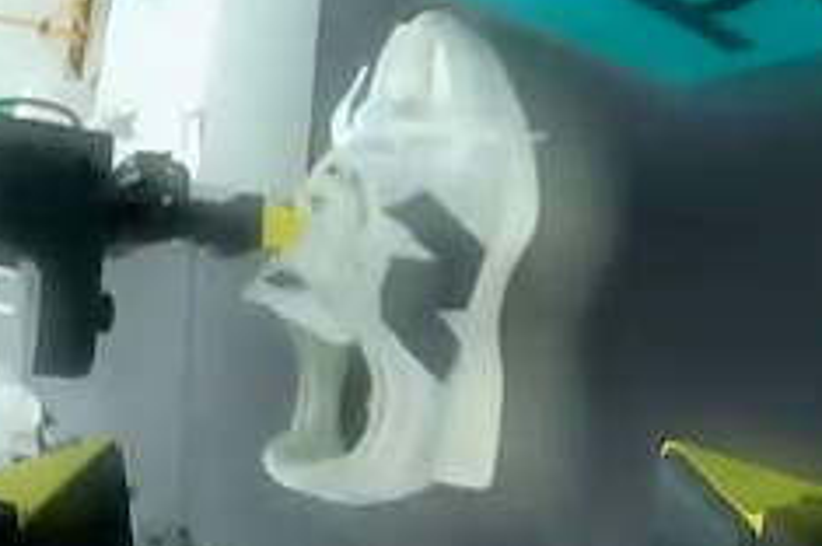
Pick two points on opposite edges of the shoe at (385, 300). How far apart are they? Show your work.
True span ≈ 27.8 cm
Endpoints: (351, 501), (436, 11)
Span in pixels = √((436 - 351)² + (501 - 11)²) = 497 px
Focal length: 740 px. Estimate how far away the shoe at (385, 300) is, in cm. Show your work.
Distance from the camera = focal length × true span / span in pixels = 740 × 27.8 / 497 = 41.4 cm
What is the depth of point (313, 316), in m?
0.379
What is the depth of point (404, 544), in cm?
45.9
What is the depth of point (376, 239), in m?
0.378
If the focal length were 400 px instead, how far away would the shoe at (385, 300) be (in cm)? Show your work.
Distance from the camera = focal length × true span / span in pixels = 400 × 27.8 / 497 = 22.4 cm
